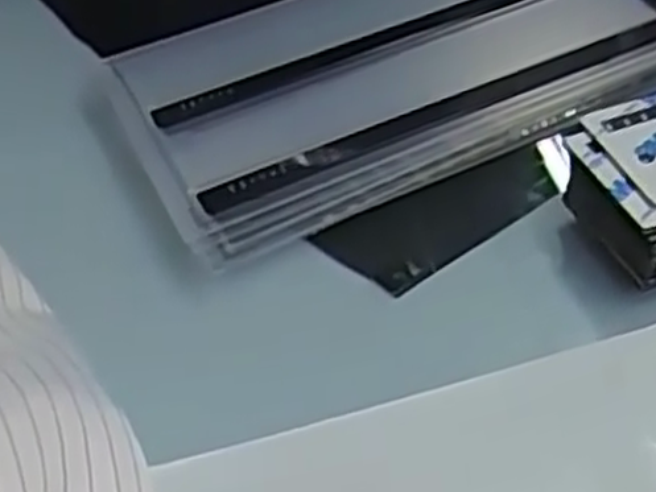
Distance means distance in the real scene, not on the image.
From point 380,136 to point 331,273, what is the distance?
0.187ft

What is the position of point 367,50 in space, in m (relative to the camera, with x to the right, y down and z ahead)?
(0.014, -0.072, 0.365)

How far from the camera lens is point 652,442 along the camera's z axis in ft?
0.804

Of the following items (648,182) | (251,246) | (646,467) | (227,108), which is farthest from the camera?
(227,108)

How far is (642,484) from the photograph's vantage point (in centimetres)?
23.7

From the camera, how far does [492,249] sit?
0.307 m

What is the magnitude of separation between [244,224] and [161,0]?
34.4 cm

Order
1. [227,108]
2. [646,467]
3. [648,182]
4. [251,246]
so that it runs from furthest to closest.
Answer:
[227,108]
[251,246]
[648,182]
[646,467]

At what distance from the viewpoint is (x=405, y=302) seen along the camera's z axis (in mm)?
297

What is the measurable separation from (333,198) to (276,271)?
31 mm

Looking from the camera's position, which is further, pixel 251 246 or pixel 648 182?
pixel 251 246

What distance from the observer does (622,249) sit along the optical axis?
0.912 feet

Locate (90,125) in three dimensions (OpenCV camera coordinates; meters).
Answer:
(-0.086, -0.044, 0.371)

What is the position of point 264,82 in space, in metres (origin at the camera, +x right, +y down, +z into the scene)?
(-0.023, -0.058, 0.358)

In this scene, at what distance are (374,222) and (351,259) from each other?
0.017 meters

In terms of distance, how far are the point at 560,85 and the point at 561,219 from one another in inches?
2.22

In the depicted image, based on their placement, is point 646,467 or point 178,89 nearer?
point 646,467

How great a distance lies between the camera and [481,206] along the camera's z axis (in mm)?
313

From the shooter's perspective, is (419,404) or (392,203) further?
(392,203)

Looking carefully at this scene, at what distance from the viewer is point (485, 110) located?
13.29 inches

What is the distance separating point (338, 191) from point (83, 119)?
0.372 feet

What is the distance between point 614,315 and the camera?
286mm

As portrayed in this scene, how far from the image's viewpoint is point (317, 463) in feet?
0.828
